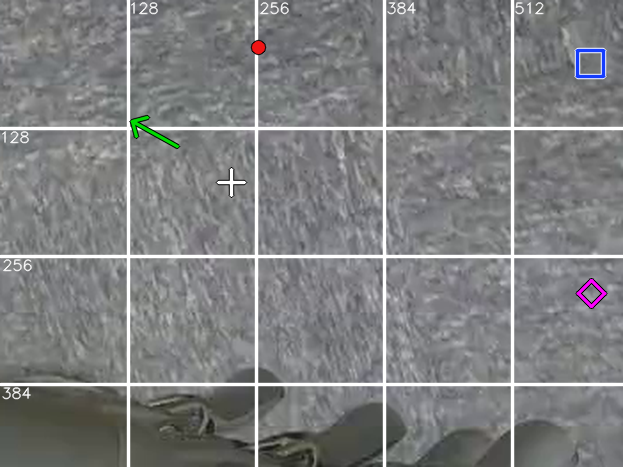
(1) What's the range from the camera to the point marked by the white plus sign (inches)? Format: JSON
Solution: {"value_in": 32.6}
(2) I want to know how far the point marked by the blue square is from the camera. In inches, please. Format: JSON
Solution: {"value_in": 26.0}
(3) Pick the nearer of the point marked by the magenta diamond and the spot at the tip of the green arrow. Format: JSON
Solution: {"value": "point marked by the magenta diamond"}
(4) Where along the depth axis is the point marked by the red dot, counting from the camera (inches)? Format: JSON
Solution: {"value_in": 30.5}
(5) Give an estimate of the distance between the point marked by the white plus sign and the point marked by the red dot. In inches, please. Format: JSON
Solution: {"value_in": 5.7}
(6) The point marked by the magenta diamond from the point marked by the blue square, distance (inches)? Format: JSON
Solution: {"value_in": 8.5}
